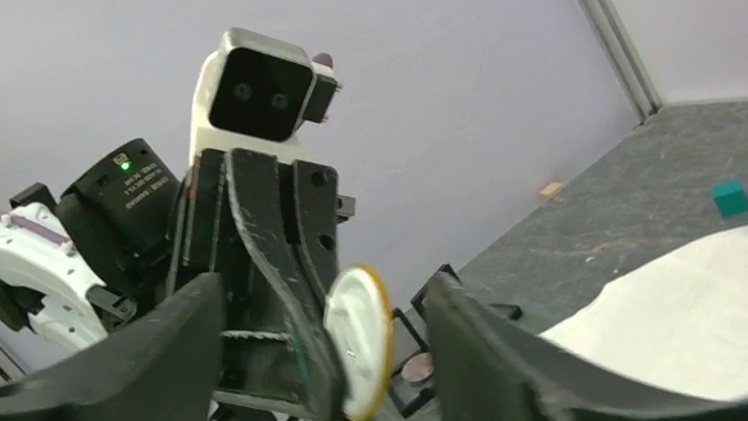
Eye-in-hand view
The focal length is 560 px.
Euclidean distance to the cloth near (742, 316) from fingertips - 426 millimetres
